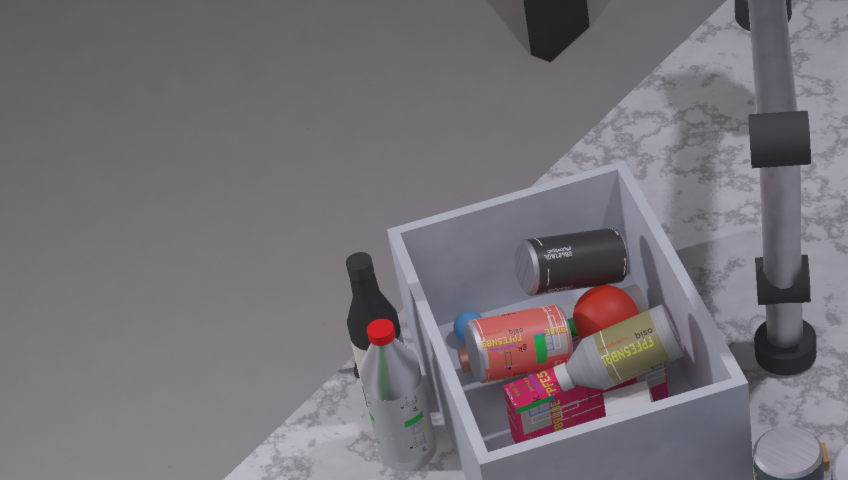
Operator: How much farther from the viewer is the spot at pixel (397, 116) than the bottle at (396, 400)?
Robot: 1.64 metres.
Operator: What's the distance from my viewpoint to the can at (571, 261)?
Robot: 2.36 metres.
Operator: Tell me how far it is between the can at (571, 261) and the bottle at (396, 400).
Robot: 0.26 metres.
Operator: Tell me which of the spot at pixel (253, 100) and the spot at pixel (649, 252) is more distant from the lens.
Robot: The spot at pixel (253, 100).
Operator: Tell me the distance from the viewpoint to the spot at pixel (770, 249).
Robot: 2.25 metres.
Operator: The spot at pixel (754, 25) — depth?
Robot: 2.28 metres.
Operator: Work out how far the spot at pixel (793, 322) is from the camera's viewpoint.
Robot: 2.36 metres.
